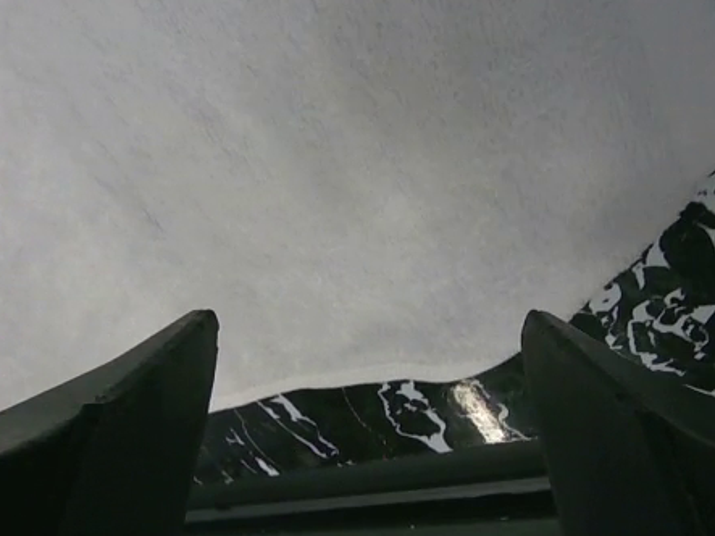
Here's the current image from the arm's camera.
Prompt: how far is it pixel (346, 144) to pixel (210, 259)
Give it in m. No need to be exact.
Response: 0.08

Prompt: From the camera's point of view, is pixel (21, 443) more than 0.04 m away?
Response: yes

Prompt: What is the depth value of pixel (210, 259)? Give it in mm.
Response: 247

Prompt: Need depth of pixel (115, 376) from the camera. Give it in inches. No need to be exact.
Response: 4

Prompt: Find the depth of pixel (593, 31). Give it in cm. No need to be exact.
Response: 15

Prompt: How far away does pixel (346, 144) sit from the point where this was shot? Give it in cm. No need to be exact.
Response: 19

